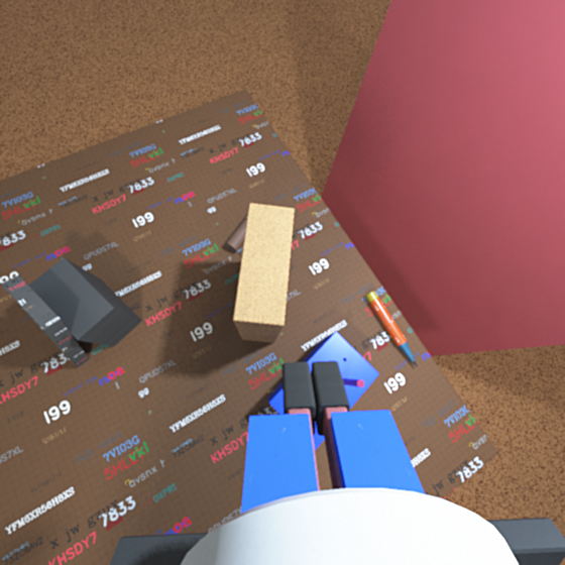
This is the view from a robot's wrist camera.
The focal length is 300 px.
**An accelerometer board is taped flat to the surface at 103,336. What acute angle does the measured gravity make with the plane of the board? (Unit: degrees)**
0°

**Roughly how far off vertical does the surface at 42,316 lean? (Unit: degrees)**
70°

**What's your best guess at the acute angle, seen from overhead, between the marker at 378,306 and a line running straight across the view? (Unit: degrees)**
61°

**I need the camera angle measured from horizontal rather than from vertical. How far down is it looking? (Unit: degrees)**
73°

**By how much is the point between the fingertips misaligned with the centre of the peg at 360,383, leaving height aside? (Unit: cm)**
8.5 centimetres

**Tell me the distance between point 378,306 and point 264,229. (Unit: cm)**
23.8 centimetres

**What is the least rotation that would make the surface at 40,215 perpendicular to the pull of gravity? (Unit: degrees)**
0°

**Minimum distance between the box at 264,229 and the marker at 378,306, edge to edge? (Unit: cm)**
13.3 centimetres

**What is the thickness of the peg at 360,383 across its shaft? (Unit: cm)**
0.8 centimetres

